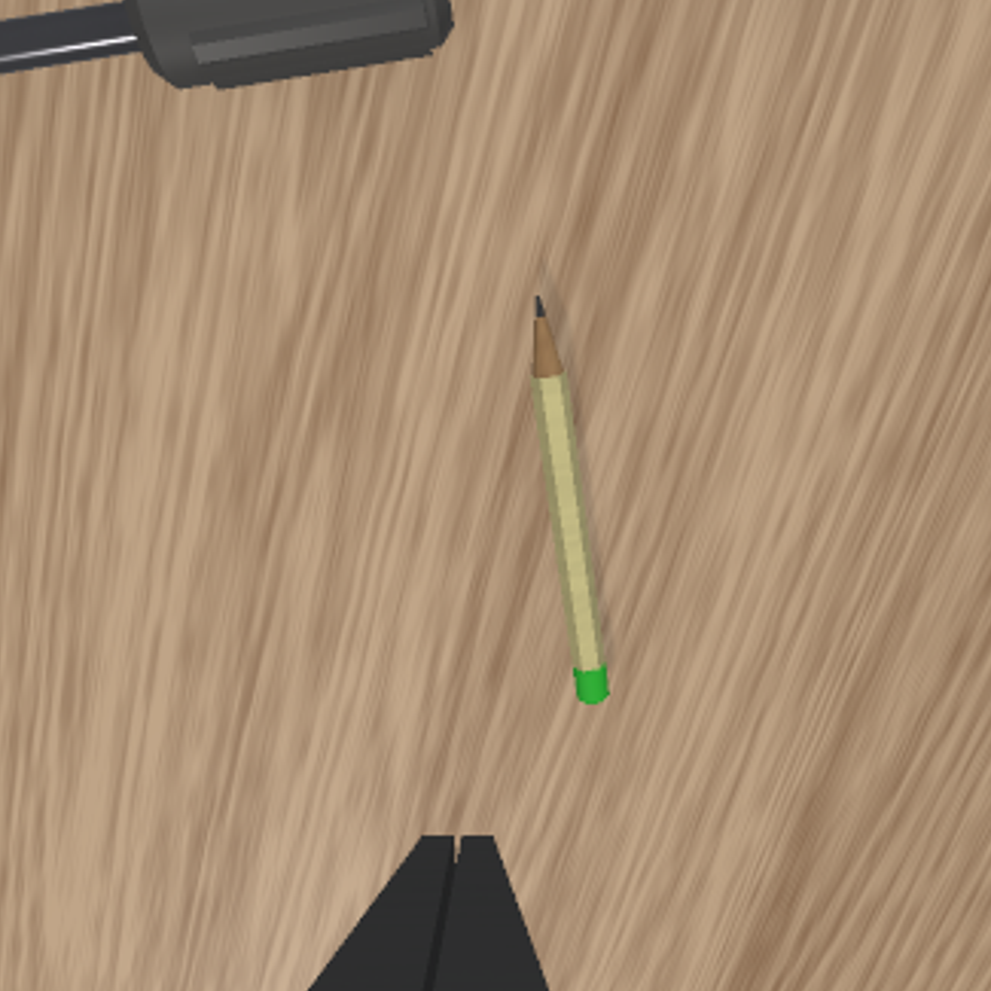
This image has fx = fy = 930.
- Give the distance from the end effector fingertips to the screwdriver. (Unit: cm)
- 14.9 centimeters
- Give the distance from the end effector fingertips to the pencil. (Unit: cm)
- 11.7 centimeters
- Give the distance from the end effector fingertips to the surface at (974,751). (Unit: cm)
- 20.4 centimeters
